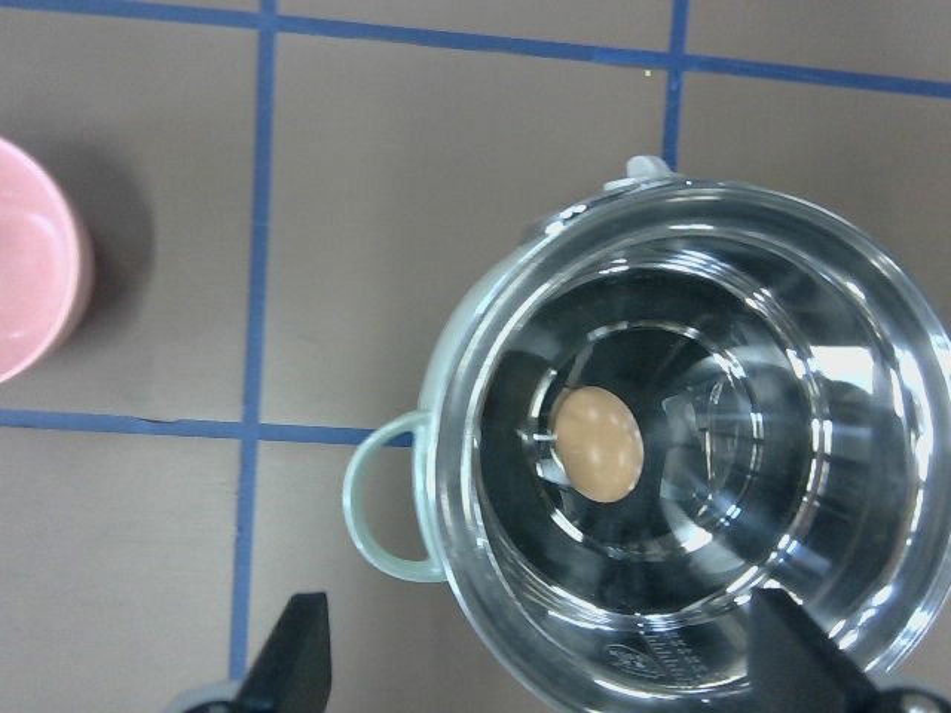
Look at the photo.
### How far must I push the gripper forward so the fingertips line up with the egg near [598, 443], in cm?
Roughly 17.5 centimetres.

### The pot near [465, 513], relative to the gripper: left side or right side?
Left, I think.

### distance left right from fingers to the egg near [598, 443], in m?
Should be 0.045 metres to the right.

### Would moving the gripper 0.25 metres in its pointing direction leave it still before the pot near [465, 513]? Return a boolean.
False

